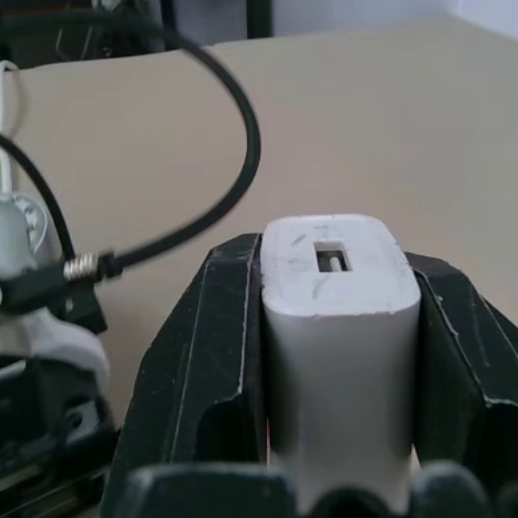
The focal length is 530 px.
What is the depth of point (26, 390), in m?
0.168
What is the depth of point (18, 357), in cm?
16.3
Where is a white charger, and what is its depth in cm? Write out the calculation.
Location: (341, 294)
Opposite edges: (270, 364), (414, 364)
Span in pixels = 414 - 270 = 144 px
Actual span ≈ 2.0 cm
Depth = focal length × actual span / span in pixels = 530 × 2.0 / 144 = 7.4 cm
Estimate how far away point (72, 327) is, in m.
0.195
